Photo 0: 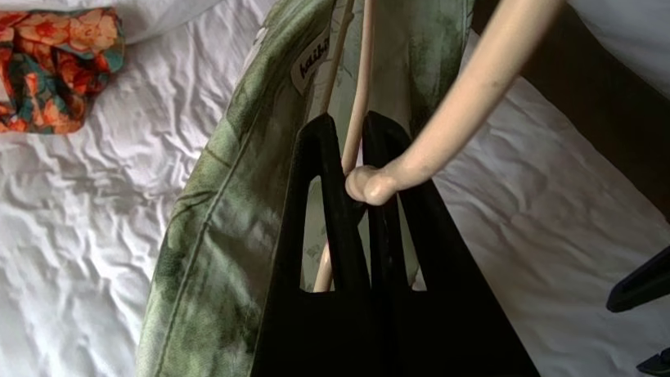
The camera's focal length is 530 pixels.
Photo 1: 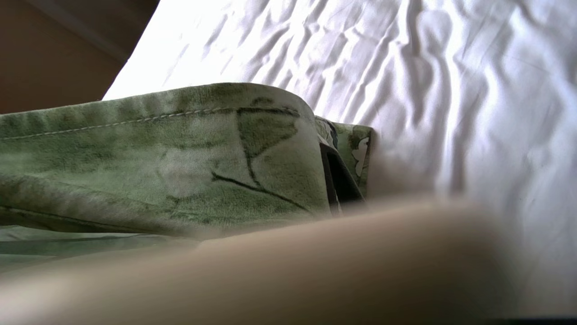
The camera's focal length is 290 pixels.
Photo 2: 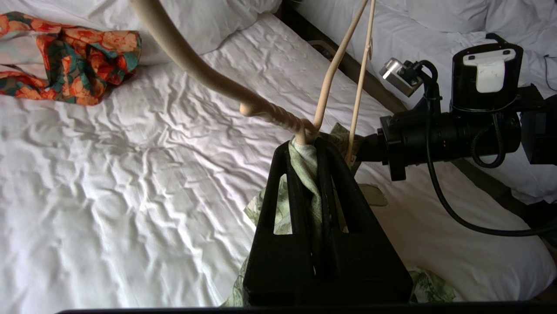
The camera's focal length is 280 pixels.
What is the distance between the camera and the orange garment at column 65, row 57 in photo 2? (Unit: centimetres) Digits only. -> 71
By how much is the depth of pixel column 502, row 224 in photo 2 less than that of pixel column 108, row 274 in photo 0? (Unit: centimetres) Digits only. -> 24
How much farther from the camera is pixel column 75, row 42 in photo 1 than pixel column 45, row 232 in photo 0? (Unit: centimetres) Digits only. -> 35
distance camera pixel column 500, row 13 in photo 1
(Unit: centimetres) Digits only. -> 32
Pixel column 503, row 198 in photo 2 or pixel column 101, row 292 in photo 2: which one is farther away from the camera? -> pixel column 503, row 198 in photo 2
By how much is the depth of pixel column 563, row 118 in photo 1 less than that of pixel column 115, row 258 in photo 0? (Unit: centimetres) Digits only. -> 59
